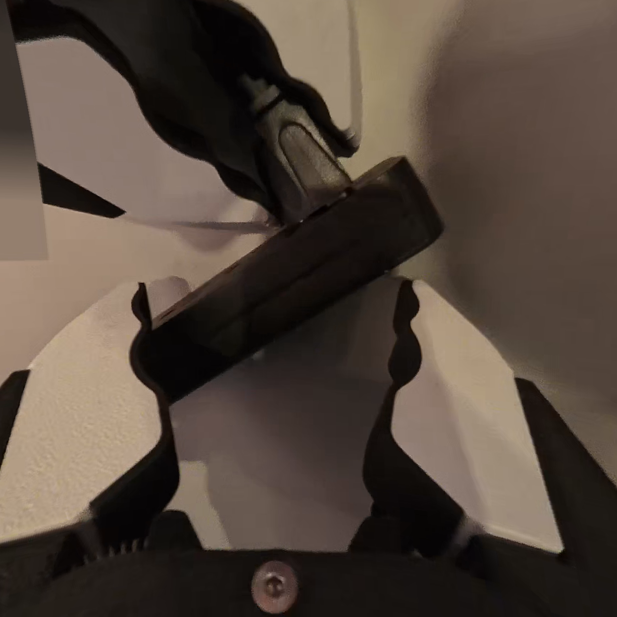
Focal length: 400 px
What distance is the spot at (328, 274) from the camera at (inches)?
About 4.6 inches.
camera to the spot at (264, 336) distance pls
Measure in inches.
About 4.8 inches.
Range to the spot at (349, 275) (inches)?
About 4.6 inches.
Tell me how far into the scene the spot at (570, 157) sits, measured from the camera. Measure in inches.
About 5.5 inches.
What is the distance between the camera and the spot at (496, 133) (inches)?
About 5.4 inches.
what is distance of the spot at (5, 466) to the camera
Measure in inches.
About 2.5 inches.
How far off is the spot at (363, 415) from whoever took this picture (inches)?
About 6.7 inches.
